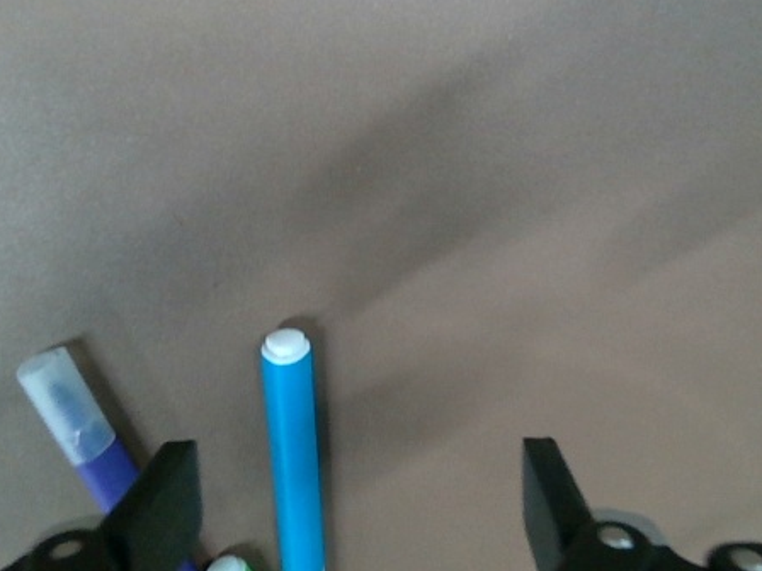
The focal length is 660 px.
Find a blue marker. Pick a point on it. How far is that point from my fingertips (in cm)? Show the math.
Where the fingertips would meet: pixel (360, 459), depth ≈ 16.4 cm
Blue marker: pixel (293, 466), depth ≈ 21.5 cm
Ahead = object depth - fingertip depth = 21.5 - 16.4 = 5.1 cm
Right of the fingertips ≈ -2.5 cm
Down from the fingertips ≈ 2.1 cm
Total distance = √(ahead² + right² + down²) = √(5.1² + (-2.5)² + 2.1²) = 6.1 cm
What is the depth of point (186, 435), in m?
0.227
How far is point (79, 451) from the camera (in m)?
0.213
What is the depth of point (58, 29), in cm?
17.9
